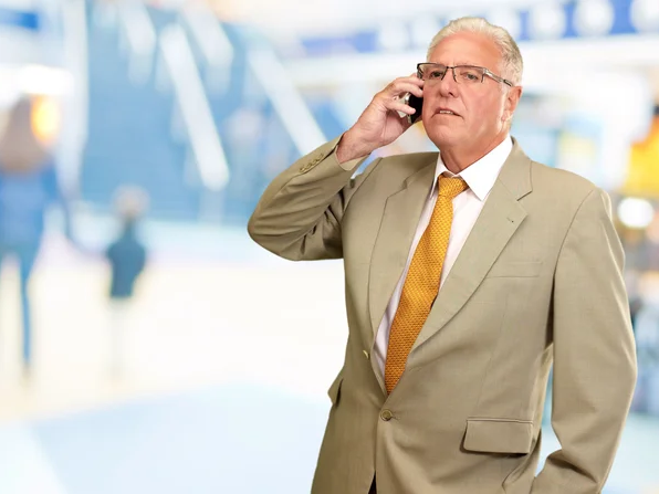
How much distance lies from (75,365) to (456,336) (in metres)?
3.74

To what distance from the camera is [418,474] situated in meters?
1.66

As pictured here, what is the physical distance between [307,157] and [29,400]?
3462mm

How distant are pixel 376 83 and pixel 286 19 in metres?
0.71

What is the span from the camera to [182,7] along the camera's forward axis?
5.39 metres

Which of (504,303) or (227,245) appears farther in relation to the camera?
(227,245)

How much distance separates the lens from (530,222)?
5.37ft

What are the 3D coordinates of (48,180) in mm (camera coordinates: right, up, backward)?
(-1615, 381, -4887)

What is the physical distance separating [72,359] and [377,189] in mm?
3503

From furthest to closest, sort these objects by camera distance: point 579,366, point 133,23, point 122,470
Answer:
1. point 133,23
2. point 122,470
3. point 579,366

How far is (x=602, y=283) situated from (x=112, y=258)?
13.4ft

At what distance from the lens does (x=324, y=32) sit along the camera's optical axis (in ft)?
18.1

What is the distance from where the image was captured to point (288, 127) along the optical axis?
5.58 m

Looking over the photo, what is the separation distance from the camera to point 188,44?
543cm

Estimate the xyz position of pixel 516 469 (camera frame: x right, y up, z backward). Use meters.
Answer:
(0.37, -0.44, -1.68)

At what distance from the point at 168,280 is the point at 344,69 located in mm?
1751

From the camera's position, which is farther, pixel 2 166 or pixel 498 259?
pixel 2 166

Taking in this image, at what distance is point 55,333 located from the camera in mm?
4941

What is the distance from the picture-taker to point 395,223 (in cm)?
180

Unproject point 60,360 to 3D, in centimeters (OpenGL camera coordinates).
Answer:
(-154, -65, -488)

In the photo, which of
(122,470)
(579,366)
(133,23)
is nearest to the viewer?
(579,366)

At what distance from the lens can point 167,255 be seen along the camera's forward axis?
532 centimetres
